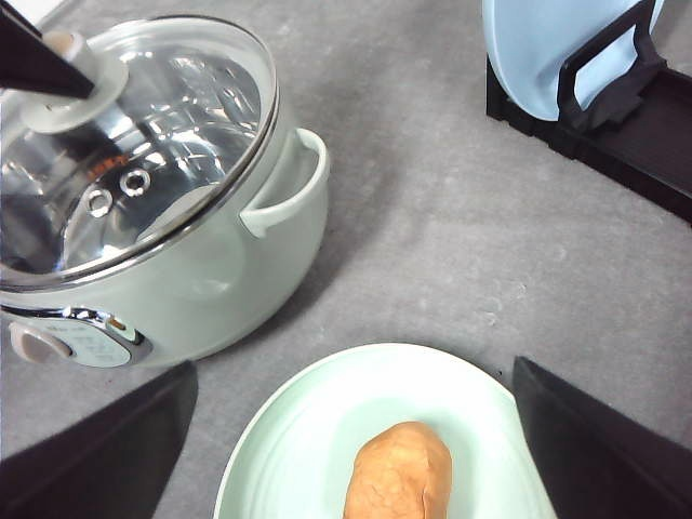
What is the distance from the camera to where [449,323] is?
349 millimetres

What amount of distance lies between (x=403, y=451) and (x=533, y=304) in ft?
0.489

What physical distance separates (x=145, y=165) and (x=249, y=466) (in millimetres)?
276

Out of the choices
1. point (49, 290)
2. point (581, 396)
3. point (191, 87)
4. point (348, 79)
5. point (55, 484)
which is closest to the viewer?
point (55, 484)

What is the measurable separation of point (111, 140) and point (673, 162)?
1.489ft

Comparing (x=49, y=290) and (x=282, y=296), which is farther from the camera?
(x=282, y=296)

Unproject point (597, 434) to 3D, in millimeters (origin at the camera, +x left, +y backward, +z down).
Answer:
(-44, -89, 32)

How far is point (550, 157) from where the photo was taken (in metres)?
0.409

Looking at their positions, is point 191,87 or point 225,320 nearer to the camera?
point 225,320

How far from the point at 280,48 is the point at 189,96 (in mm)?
209

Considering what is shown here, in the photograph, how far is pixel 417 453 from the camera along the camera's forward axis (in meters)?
0.255

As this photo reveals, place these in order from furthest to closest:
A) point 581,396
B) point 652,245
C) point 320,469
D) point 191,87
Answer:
1. point 191,87
2. point 652,245
3. point 320,469
4. point 581,396

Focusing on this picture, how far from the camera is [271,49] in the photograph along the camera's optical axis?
579 millimetres

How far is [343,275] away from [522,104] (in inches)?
7.44

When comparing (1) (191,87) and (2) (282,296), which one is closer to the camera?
(2) (282,296)

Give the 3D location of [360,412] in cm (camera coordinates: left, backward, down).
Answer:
(-0.3, -32.3, 10.2)

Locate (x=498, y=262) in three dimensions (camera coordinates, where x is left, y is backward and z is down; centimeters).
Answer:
(-10.7, -36.7, 0.3)

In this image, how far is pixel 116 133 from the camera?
0.421 metres

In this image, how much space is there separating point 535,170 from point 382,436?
0.838ft

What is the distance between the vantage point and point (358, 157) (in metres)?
0.455

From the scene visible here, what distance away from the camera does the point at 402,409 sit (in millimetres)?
319

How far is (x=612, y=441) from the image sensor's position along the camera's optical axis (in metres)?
0.085

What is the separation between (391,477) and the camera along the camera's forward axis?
0.816ft
